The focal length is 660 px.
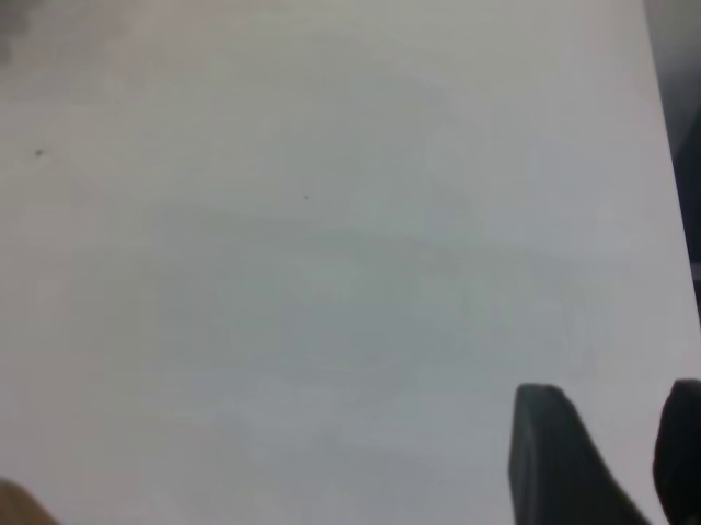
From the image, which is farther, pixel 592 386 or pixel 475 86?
pixel 475 86

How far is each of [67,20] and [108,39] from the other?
4.5 centimetres

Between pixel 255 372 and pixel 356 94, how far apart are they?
0.884 ft

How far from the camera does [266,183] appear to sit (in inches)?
20.73

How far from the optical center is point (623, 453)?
1.435ft

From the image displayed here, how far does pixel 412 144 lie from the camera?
558 mm

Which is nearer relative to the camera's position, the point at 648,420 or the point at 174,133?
the point at 648,420

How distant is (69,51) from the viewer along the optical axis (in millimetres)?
581

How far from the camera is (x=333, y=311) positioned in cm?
47.4

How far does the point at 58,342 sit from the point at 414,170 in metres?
0.296

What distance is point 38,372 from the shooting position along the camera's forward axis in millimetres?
436

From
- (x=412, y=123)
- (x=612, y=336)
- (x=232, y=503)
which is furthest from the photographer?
(x=412, y=123)

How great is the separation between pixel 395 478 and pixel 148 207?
0.269 m

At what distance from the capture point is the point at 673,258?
20.42 inches

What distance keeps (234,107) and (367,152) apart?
119 mm

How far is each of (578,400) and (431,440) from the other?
0.351 ft

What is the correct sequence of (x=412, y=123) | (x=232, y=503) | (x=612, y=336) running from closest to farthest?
(x=232, y=503) < (x=612, y=336) < (x=412, y=123)

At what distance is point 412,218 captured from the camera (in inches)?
20.46

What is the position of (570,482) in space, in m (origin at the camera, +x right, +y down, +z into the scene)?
(0.031, 0.029, 0.091)

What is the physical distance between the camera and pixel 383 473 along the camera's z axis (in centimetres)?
42.0

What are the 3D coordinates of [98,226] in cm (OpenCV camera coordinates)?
(-18.2, -3.1, 49.5)

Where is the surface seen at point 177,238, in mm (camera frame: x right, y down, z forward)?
(-123, -22, 495)

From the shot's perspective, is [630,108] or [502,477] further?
[630,108]
